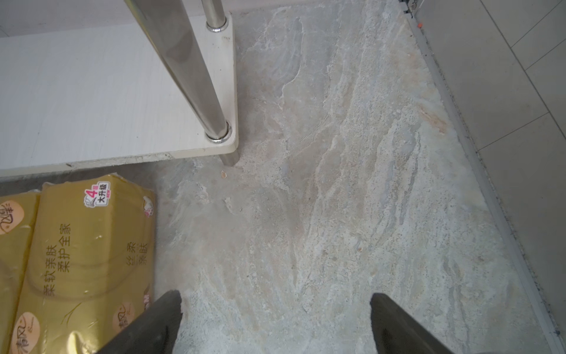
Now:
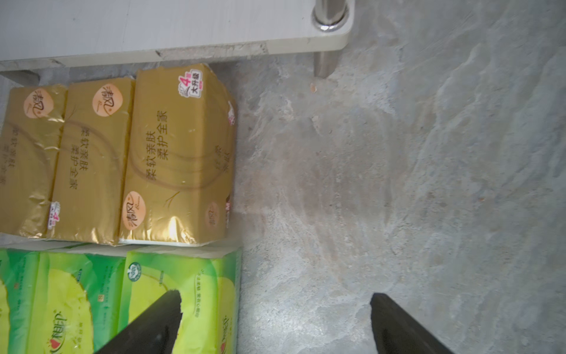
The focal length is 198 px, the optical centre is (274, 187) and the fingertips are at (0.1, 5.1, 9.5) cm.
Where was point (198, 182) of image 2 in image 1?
[104, 287]
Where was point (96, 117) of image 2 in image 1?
out of view
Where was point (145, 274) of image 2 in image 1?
out of view
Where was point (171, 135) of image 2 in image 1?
[74, 246]
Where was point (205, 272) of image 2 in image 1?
out of view
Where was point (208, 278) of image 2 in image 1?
out of view
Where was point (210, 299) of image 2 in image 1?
out of view
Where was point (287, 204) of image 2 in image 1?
[208, 283]
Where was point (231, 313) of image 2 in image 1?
out of view
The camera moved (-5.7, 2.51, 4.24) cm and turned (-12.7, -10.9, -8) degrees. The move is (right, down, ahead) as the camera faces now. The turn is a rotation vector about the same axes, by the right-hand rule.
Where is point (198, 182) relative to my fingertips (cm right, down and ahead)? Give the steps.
In image 1: (104, 287)
Lens distortion: small
Corrected for the turn = (104, 287) rotated by (12.7, 10.9, 8) degrees = (162, 211)
Parallax in x = 162 - 198 = -36 px
Pixels from centre = 162 - 274 = -112 px
Depth = (focal length · move right - pixels from centre · move ahead) / parallax = (198 · (-5.7) - (-112) · 4.24) / (-36) = (-1128.6 - (-474.88)) / (-36) = -653.72 / (-36) = 18.2 cm
Right of the camera = (x - centre x) · depth / focal length = (198 - 274) · 18.2 / 198 = -7.0 cm
Down from the camera = (y - centre y) · depth / focal length = (182 - 187) · 18.2 / 198 = -0.5 cm
From the fingertips = (right, down, depth) - fingertips = (-7.0, -0.5, 18.2) - (0.1, 5.1, 9.5) = (-7.1, -5.6, 8.7) cm
Would closing now pinch that exact spot? no
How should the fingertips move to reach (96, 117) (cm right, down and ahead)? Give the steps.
In image 1: out of view, so can't triangulate
Depth by eye ≈ 19.8 cm
Right of the camera ≈ -17.7 cm
Down from the camera ≈ -6.6 cm
From the fingertips = (right, down, depth) - fingertips = (-17.7, -6.6, 19.8) - (0.1, 5.1, 9.5) = (-17.8, -11.7, 10.3) cm
Would closing now pinch that exact spot? no
